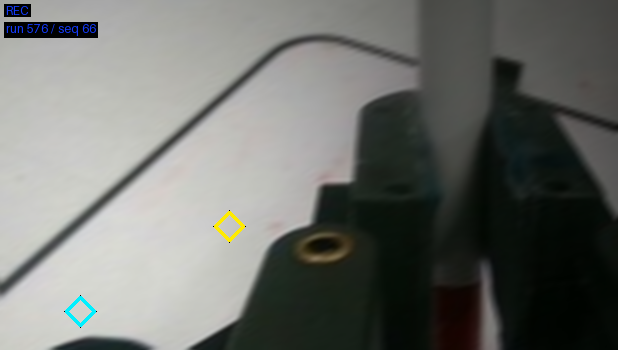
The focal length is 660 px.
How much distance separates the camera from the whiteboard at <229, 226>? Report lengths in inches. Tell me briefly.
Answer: Roughly 7.0 inches from the viewpoint.
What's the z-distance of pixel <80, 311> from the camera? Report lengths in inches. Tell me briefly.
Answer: 6.4 inches from the camera.
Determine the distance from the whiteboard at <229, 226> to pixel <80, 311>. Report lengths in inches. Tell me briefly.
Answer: It comes to 1.6 inches.
